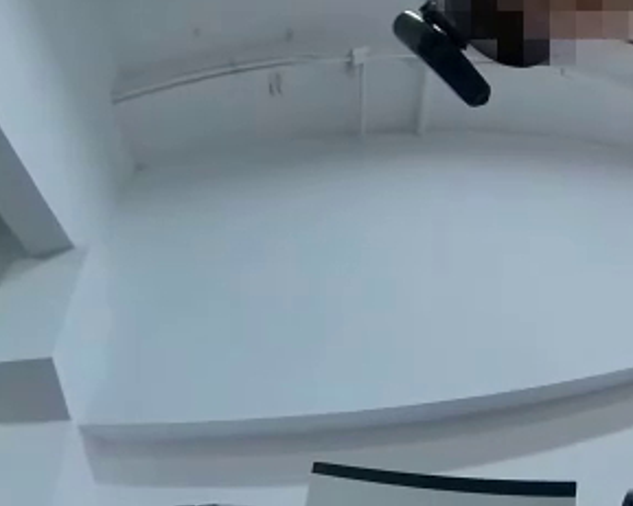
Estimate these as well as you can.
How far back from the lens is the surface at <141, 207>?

I'd say 1534 millimetres.

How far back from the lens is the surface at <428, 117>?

I'd say 2059 millimetres.

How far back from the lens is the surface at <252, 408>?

I'd say 789 millimetres.

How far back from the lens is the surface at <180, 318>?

I'd say 1006 millimetres.

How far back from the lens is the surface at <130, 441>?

I'd say 785 millimetres.

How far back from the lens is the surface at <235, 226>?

I'd say 1381 millimetres.

